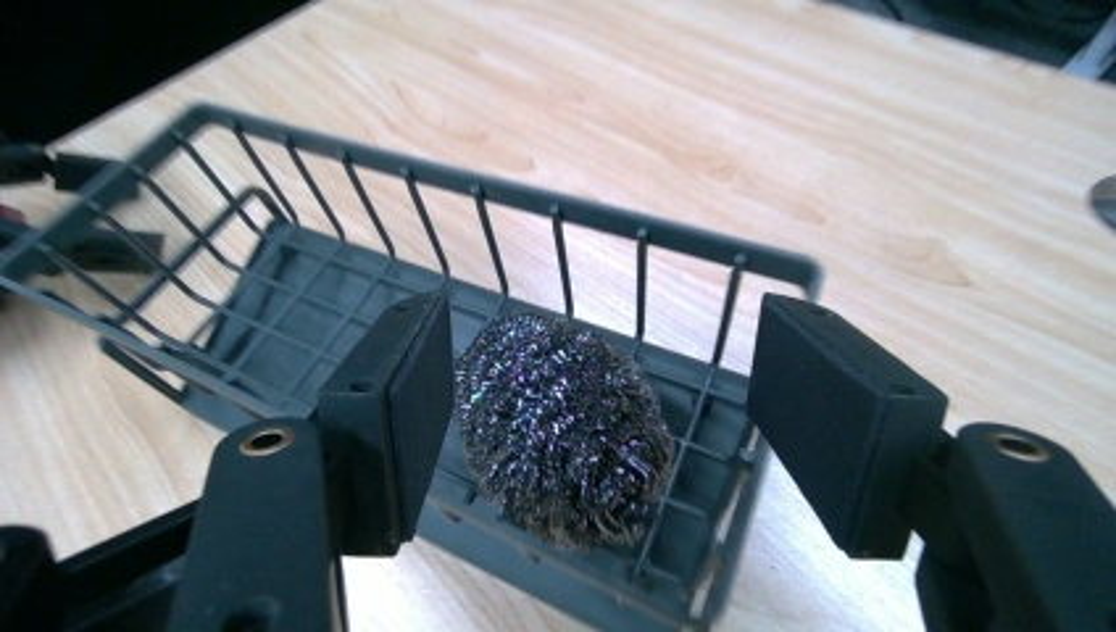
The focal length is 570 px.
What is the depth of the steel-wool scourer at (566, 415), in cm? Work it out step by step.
Physical span ~ 4.9 cm
Opposite edges: (516, 524), (602, 337)
Span in pixels = sqrt((602 - 516)**2 + (524 - 337)**2) = 206 px
Distance = focal length * physical span / span in pixels = 570 * 4.9 / 206 = 13.6 cm
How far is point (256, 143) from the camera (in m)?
0.369
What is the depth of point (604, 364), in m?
0.139
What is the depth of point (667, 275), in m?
0.275
